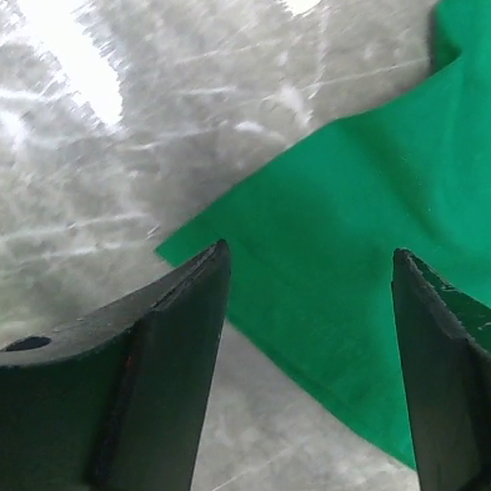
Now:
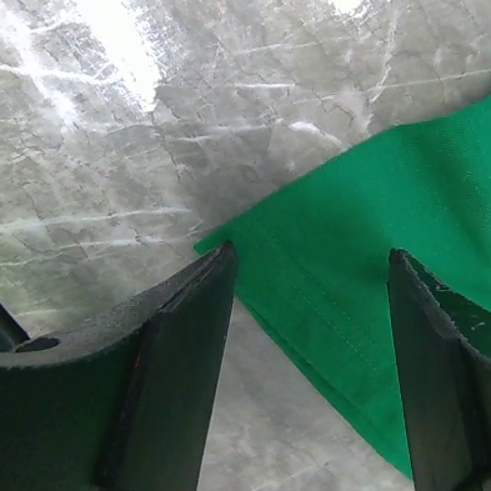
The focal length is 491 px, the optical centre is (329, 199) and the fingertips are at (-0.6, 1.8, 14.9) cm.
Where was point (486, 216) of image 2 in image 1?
[428, 197]
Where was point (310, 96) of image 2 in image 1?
[251, 98]
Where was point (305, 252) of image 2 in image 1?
[263, 245]
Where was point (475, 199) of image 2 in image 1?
[415, 182]
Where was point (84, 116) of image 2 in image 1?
[34, 133]
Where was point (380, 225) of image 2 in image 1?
[331, 214]
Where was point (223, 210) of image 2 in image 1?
[178, 212]
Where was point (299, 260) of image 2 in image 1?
[258, 253]
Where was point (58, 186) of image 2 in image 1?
[14, 203]
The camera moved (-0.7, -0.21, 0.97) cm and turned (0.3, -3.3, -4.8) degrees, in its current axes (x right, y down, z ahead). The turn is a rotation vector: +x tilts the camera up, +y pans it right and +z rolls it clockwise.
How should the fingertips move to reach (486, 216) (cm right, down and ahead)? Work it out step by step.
In image 1: (428, 197)
Lens distortion: small
With the camera's turn undone = (428, 197) rotated by (-0.3, 3.3, 4.8) degrees = (457, 209)
Shift in x = 457 - 486 = -29 px
Pixels from centre = 457 - 329 = 128 px
Depth = (focal length * move right - pixels from centre * move ahead) / shift = (491 * (-0.7) - 128 * 0.97) / (-29) = (-343.7 - 124.16) / (-29) = -467.86 / (-29) = 16.1 cm
Right of the camera = (x - centre x) * depth / focal length = (486 - 329) * 16.1 / 491 = 5.1 cm
Down from the camera = (y - centre y) * depth / focal length = (216 - 199) * 16.1 / 491 = 0.6 cm
Offset = (right, down, depth) - fingertips = (5.1, 0.6, 16.1) - (-0.6, 1.8, 14.9) = (5.7, -1.2, 1.2) cm
If I closed now, would that point be between the fingertips? no
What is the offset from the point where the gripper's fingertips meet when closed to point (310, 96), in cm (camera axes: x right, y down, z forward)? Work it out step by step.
In image 1: (251, 98)
Lens distortion: small
With the camera's turn undone = (251, 98) rotated by (-0.3, 3.3, 4.8) degrees = (288, 96)
Shift in x = 288 - 310 = -22 px
Pixels from centre = 288 - 329 = -41 px
Depth = (focal length * move right - pixels from centre * move ahead) / shift = (491 * (-0.7) - (-41) * 0.97) / (-22) = (-343.7 - (-39.77)) / (-22) = -303.93 / (-22) = 13.8 cm
Right of the camera = (x - centre x) * depth / focal length = (310 - 329) * 13.8 / 491 = -0.5 cm
Down from the camera = (y - centre y) * depth / focal length = (96 - 199) * 13.8 / 491 = -2.9 cm
Offset = (right, down, depth) - fingertips = (-0.5, -2.9, 13.8) - (-0.6, 1.8, 14.9) = (0.1, -4.7, -1.1) cm
If I closed now, would that point be between the fingertips? no
